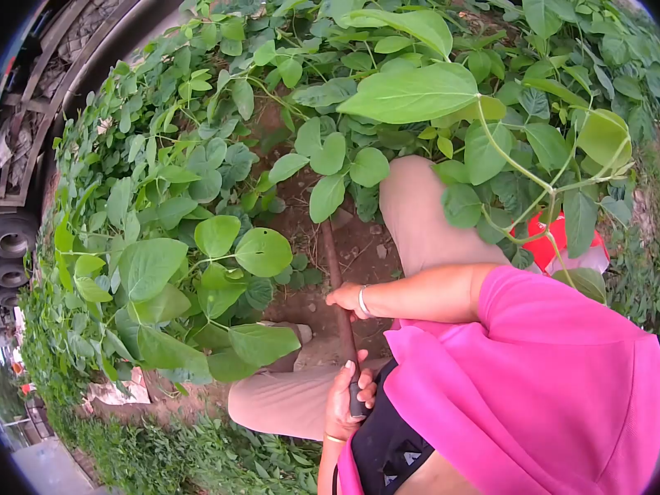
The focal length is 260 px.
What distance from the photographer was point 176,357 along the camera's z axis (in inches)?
10.23

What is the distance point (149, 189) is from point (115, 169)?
814 millimetres

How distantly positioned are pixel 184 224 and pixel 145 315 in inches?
8.91

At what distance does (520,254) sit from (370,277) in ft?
1.493

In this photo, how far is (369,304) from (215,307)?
0.239 m

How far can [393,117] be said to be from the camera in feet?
0.401

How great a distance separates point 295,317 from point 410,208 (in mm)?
610

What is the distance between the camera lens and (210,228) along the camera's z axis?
305 mm

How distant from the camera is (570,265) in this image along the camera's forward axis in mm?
567

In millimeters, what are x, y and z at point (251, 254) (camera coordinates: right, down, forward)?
(-94, 9, 295)

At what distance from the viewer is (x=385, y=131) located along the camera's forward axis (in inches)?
13.95

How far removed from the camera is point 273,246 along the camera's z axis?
1.037 ft

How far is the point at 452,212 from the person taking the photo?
1.051 feet

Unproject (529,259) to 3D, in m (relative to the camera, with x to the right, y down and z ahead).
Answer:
(0.413, 0.023, 0.408)

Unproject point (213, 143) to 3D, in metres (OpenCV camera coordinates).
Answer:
(-0.242, -0.214, 0.456)

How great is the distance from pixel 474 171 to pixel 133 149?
735 mm

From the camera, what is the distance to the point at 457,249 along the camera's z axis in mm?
354

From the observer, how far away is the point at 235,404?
0.403m
